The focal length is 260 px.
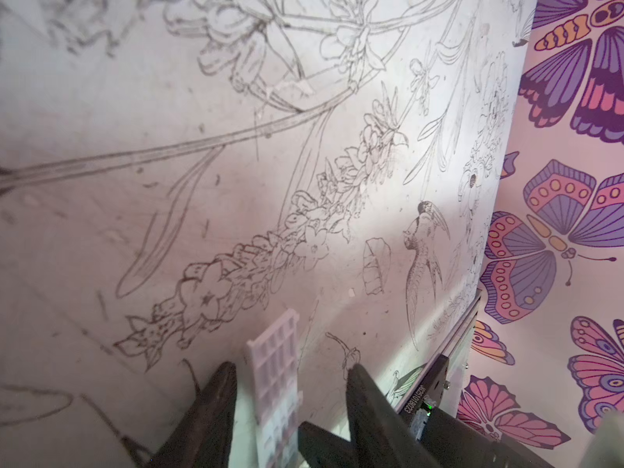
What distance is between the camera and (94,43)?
2.01 inches

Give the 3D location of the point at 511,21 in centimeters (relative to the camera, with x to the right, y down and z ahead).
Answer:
(21.5, -21.5, 29.8)

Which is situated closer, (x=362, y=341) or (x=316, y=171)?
(x=316, y=171)

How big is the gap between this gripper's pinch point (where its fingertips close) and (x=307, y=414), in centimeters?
6.6

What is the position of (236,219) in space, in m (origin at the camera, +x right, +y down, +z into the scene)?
(-0.026, -0.005, 0.086)

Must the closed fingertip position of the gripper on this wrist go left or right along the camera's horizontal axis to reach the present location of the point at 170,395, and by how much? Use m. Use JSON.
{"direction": "left", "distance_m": 0.038}

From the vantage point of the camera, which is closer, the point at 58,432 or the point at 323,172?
the point at 58,432

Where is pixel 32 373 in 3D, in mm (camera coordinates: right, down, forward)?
(-62, 29, 54)

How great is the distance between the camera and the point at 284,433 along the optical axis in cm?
11.7

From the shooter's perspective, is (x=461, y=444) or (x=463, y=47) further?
(x=461, y=444)

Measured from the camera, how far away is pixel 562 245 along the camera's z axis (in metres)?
0.429

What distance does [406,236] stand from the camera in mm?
199

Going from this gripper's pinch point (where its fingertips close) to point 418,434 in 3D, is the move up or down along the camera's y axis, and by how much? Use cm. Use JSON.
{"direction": "down", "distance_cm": 14.1}

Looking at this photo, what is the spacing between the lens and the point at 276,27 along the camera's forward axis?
8.2 cm

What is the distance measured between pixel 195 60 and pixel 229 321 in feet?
0.252

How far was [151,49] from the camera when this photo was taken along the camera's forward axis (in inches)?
2.31

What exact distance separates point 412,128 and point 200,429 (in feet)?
0.578

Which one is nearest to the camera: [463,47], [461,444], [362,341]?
[362,341]

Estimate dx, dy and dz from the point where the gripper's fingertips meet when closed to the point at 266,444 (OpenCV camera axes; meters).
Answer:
(-0.012, 0.031, 0.011)

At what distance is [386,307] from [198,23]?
0.608ft

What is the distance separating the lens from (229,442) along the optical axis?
6.1cm

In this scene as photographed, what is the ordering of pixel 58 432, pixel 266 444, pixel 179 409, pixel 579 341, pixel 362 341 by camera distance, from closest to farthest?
1. pixel 58 432
2. pixel 179 409
3. pixel 266 444
4. pixel 362 341
5. pixel 579 341

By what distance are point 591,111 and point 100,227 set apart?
0.563 m

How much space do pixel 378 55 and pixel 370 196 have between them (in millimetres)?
64

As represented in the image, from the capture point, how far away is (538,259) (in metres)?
0.450

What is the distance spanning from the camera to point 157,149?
0.064 metres

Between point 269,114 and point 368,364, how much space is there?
0.172m
